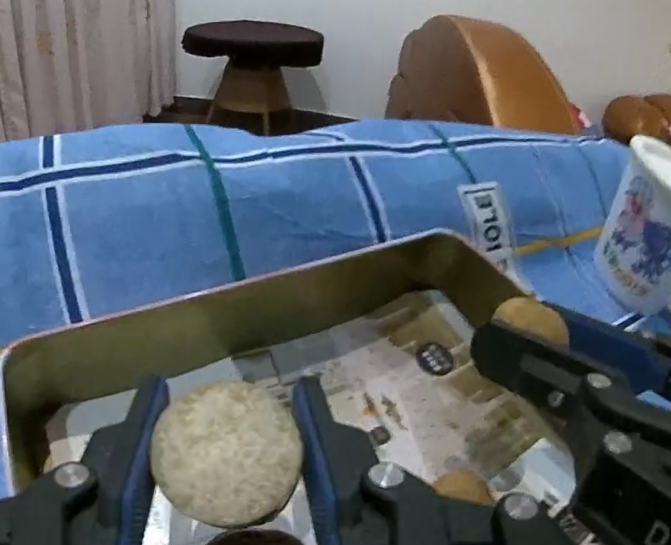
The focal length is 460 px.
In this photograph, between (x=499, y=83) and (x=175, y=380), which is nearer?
(x=175, y=380)

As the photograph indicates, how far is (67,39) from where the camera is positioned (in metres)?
1.233

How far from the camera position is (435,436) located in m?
0.176

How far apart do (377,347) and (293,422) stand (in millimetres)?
115

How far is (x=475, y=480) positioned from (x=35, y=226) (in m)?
0.206

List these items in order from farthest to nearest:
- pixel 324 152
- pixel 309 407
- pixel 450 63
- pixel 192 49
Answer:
pixel 192 49
pixel 450 63
pixel 324 152
pixel 309 407

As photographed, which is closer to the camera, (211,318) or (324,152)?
(211,318)

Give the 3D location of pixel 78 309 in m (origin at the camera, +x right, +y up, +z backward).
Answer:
(-0.110, -0.016, -0.173)

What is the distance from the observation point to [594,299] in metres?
0.277

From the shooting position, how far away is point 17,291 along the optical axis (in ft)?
0.535

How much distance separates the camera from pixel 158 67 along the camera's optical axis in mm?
1945

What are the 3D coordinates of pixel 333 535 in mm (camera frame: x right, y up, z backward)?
(2, -46, -71)

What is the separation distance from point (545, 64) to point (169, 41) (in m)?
1.762

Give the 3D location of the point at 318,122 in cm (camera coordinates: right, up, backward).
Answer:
(-6.8, 78.2, -230.5)

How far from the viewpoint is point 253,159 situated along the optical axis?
0.216 meters

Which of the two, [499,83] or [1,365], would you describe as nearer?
[1,365]

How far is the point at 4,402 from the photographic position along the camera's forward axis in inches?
3.94

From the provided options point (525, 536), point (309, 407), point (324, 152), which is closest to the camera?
point (525, 536)

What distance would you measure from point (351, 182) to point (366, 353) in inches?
3.44

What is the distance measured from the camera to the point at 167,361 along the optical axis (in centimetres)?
16.4

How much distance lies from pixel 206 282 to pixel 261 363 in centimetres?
4.6

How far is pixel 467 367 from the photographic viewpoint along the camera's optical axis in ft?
0.680

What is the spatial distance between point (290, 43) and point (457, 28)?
744 millimetres
